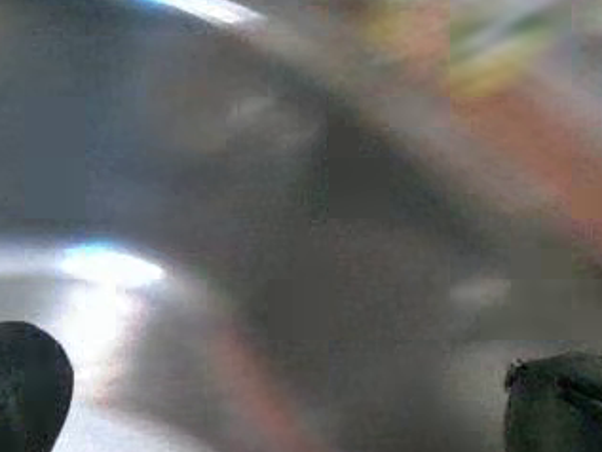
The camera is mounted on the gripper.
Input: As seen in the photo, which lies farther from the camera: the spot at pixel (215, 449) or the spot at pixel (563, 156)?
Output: From the camera's viewpoint, the farther of the spot at pixel (215, 449) and the spot at pixel (563, 156) is the spot at pixel (563, 156).
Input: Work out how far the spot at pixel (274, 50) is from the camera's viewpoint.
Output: The spot at pixel (274, 50) is at a depth of 35.3 cm.
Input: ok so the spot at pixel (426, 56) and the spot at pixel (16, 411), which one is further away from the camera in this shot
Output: Of the pair the spot at pixel (426, 56) and the spot at pixel (16, 411), the one farther out is the spot at pixel (426, 56).
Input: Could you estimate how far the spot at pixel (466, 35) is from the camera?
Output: The spot at pixel (466, 35) lies at roughly 39.4 cm from the camera.
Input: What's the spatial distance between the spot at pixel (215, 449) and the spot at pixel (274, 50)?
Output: The estimated distance from the spot at pixel (274, 50) to the spot at pixel (215, 449) is 18.2 cm.
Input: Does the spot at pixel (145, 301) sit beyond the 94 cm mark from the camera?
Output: No
